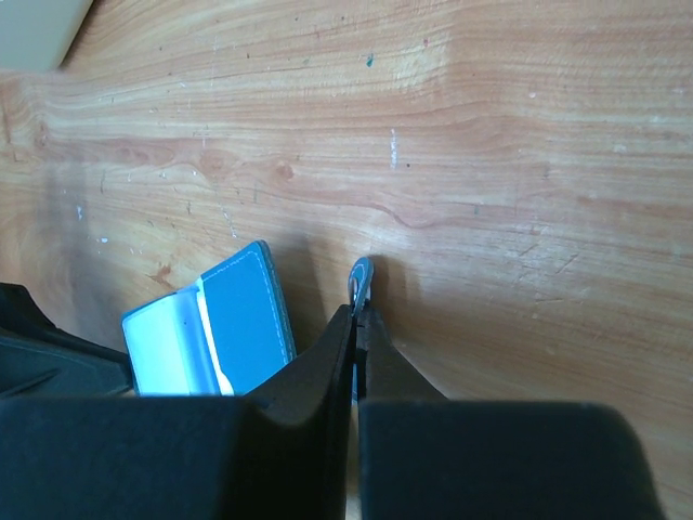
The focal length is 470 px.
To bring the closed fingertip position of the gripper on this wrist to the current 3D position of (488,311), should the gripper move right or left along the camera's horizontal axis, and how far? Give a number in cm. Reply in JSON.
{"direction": "right", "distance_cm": 3.4}

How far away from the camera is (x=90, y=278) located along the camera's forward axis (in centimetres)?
32.2

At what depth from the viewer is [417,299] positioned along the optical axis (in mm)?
140

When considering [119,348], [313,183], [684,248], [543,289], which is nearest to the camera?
[684,248]

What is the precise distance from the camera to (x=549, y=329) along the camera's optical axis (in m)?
0.11

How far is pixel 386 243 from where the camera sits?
0.480ft

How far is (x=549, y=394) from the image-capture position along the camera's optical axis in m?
0.12

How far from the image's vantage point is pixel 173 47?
220mm

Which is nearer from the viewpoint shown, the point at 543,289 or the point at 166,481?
the point at 166,481

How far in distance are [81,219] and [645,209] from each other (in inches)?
12.98

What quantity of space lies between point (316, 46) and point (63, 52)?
216 mm

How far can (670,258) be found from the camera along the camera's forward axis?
94 millimetres

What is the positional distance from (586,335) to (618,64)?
0.06m

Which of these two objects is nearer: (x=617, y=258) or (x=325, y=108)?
(x=617, y=258)

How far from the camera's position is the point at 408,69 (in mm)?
134

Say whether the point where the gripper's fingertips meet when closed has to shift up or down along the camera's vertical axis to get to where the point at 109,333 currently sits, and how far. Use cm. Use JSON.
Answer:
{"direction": "down", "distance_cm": 2.8}

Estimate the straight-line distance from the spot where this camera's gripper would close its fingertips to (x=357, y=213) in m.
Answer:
0.03

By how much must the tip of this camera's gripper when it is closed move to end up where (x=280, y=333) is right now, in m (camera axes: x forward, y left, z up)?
(0.014, 0.027, -0.007)

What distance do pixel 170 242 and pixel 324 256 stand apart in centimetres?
11.1

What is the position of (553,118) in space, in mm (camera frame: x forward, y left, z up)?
(108, -50, 34)

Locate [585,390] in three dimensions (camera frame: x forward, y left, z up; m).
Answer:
(0.109, -0.058, -0.032)

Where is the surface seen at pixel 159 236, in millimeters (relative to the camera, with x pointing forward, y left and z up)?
(248, 96, 12)

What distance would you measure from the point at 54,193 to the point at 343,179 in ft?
0.95

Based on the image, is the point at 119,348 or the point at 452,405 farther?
the point at 119,348

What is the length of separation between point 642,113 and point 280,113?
0.12 metres

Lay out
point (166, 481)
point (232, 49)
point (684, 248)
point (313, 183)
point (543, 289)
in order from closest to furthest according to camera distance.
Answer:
1. point (166, 481)
2. point (684, 248)
3. point (543, 289)
4. point (313, 183)
5. point (232, 49)

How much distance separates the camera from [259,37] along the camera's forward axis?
7.04 inches
